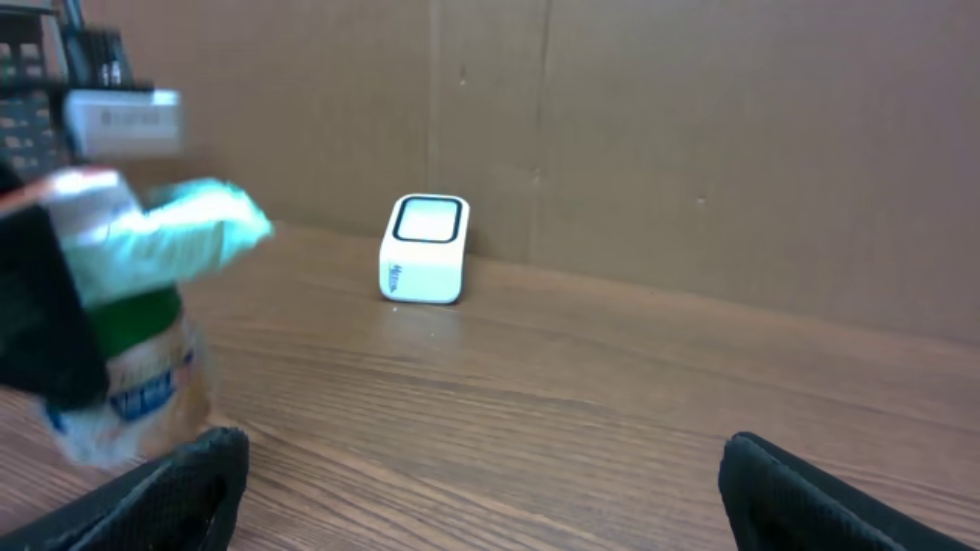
To get the scanner over to the packet, would it have to go right or left in the image?
Answer:
left
Assess: is the scanner too wide for a finger spread of 3.8 centimeters?
Answer:
yep
hey, quick one: if someone slid the scanner over to the packet, would it be getting closer to the camera or farther from it?
Answer:
closer
